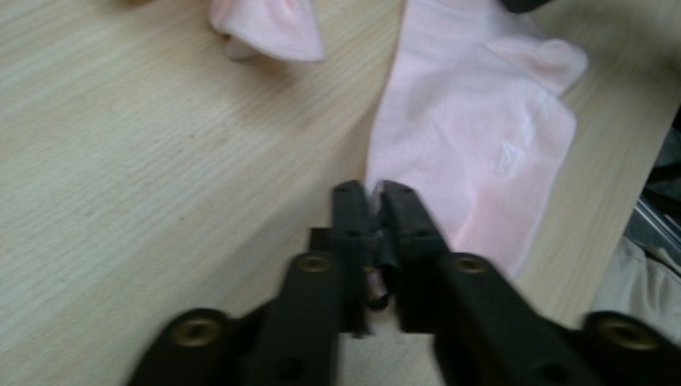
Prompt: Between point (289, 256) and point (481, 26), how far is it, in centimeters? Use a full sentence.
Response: The distance separating point (481, 26) and point (289, 256) is roughly 14.8 centimetres.

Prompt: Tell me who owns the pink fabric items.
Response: Can't tell from the photo.

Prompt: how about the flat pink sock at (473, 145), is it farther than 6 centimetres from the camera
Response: Yes.

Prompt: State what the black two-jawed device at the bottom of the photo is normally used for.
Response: It is used for grasping and holding objects.

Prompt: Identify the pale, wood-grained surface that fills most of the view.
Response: It is a tabletop.

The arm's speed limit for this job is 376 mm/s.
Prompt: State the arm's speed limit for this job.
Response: 376 mm/s

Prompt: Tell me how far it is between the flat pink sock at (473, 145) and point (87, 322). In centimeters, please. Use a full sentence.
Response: The distance separating the flat pink sock at (473, 145) and point (87, 322) is roughly 13.2 centimetres.

